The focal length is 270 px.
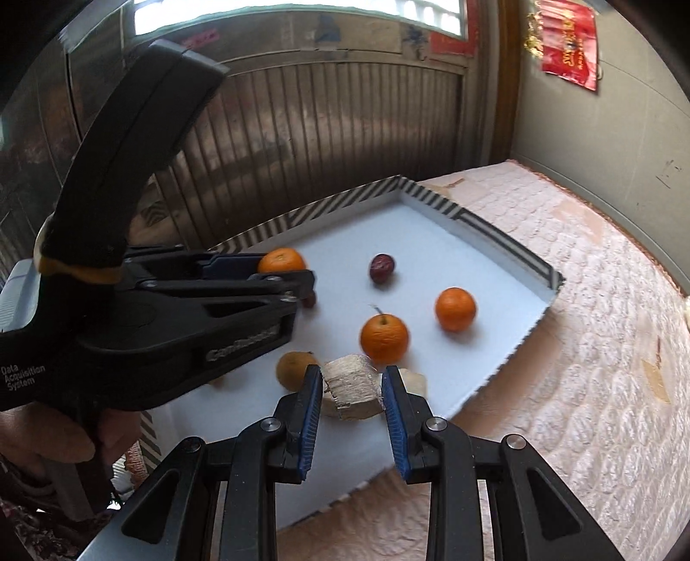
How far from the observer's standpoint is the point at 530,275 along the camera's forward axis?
201 mm

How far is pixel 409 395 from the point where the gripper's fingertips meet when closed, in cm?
4.2

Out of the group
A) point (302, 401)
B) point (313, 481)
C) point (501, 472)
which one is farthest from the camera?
point (313, 481)

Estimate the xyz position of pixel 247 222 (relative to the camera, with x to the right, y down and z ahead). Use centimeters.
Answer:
(-15.0, -12.7, 37.0)

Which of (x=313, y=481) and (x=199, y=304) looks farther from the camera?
(x=313, y=481)

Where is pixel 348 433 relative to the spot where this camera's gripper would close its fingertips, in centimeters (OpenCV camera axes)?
(0.0, 3.9, 1.7)

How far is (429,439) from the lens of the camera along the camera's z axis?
7.2 centimetres

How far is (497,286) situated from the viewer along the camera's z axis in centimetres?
21.2

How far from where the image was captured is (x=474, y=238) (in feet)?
0.80

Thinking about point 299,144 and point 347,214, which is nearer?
point 347,214

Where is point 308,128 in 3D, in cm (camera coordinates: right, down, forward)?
(-5.6, -26.4, 32.8)

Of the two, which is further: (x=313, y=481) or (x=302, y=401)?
(x=313, y=481)

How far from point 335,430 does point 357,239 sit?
184 mm

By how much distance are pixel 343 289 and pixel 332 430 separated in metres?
0.12

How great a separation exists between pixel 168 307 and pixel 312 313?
0.472 ft

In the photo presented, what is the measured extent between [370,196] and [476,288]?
159 mm

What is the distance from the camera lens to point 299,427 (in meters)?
0.08

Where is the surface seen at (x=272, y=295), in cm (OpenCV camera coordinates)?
(-3.0, -0.4, 10.5)

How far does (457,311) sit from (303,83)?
0.36 metres

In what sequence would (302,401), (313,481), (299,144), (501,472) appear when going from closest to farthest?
(501,472), (302,401), (313,481), (299,144)

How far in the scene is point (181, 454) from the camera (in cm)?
5.9

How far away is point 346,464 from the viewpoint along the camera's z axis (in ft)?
0.44

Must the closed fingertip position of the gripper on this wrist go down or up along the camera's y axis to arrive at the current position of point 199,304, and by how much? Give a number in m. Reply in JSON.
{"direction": "up", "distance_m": 0.037}

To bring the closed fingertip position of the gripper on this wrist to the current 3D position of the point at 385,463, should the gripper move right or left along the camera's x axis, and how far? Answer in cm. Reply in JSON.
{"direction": "right", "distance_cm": 2.1}

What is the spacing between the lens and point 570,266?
23.0 cm

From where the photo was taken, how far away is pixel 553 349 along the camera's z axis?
16.8cm

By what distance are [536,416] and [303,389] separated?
0.519ft
